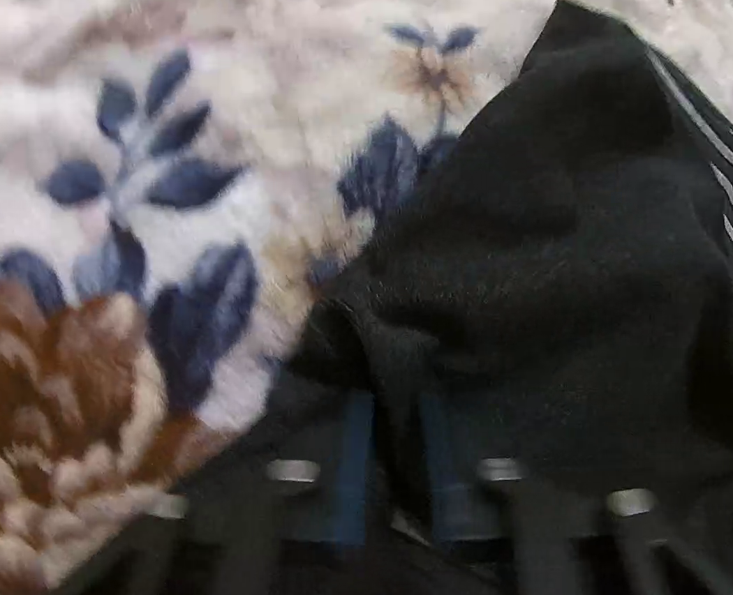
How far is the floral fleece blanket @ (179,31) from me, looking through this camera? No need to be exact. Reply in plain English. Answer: 0.12 meters or so.
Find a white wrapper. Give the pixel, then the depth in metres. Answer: I don't see any white wrapper in this image.
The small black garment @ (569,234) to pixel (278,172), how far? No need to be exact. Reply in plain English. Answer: They're about 0.10 meters apart.
